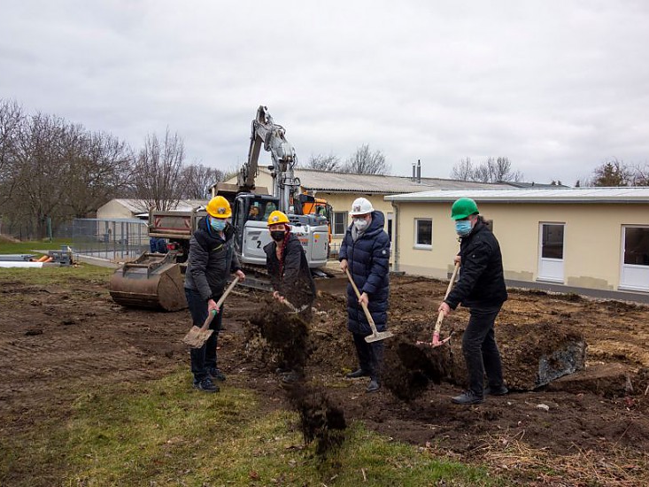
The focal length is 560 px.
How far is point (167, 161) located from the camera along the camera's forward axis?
28336 millimetres

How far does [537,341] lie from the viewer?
6303 mm

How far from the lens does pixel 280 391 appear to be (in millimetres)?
6017

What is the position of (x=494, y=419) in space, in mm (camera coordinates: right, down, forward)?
(1453, 1501, 4752)

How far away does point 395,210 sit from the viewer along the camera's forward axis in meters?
20.6

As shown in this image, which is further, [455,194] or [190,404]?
[455,194]

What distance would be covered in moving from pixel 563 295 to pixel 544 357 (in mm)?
10061

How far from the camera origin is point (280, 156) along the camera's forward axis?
50.5 ft

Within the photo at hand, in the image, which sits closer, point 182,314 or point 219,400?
point 219,400

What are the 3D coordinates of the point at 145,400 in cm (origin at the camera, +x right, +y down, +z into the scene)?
(-181, 159, 571)

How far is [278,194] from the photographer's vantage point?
609 inches

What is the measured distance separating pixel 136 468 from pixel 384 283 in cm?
296

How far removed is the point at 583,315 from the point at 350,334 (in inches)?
288

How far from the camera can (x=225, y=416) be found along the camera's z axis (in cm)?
523

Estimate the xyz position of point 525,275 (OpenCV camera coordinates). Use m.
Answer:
(6.07, 0.98, 16.77)

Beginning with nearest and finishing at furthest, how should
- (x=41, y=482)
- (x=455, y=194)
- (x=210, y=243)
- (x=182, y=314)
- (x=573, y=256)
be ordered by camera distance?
(x=41, y=482)
(x=210, y=243)
(x=182, y=314)
(x=573, y=256)
(x=455, y=194)

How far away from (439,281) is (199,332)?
13.7 meters

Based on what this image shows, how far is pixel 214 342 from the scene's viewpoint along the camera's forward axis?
6.29m

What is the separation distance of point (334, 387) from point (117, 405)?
222 centimetres

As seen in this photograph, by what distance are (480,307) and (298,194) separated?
35.7 ft

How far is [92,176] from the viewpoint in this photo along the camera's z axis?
41.1 m

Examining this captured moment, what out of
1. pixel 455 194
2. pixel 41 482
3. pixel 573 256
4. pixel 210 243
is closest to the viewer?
pixel 41 482

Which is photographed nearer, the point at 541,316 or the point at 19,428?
the point at 19,428
